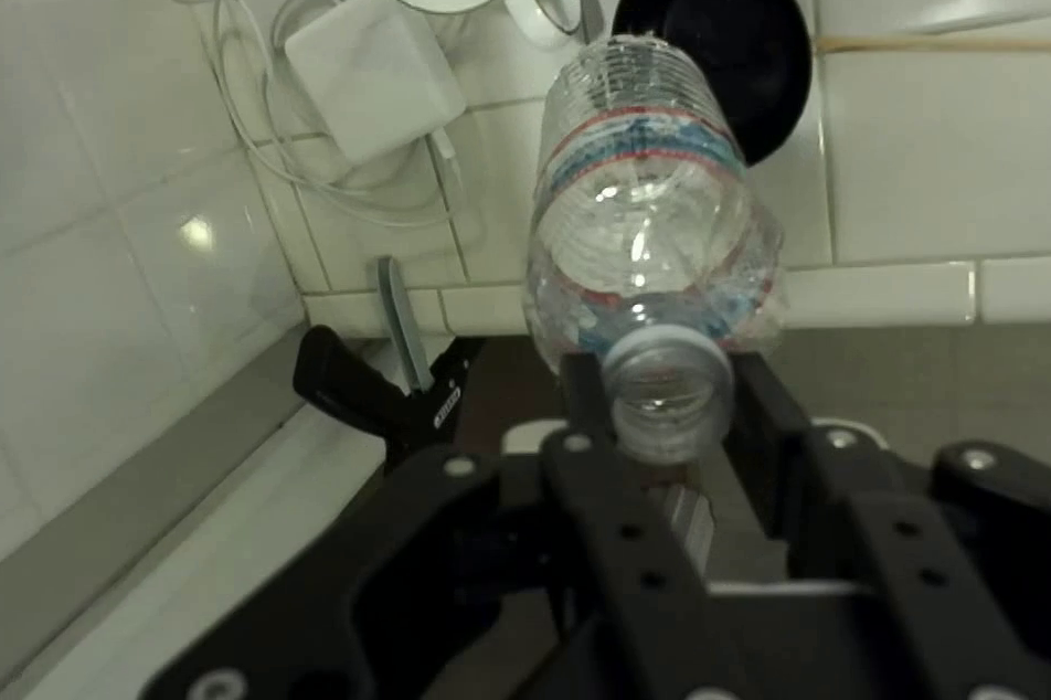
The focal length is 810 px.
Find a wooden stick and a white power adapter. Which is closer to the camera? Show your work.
Wooden stick: pixel (896, 41), depth ≈ 36.3 cm
White power adapter: pixel (367, 57), depth ≈ 41.9 cm
Compare the depths: 36.3 < 41.9
Answer: wooden stick
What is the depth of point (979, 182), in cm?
37.7
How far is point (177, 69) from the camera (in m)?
0.471
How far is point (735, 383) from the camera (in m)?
0.161
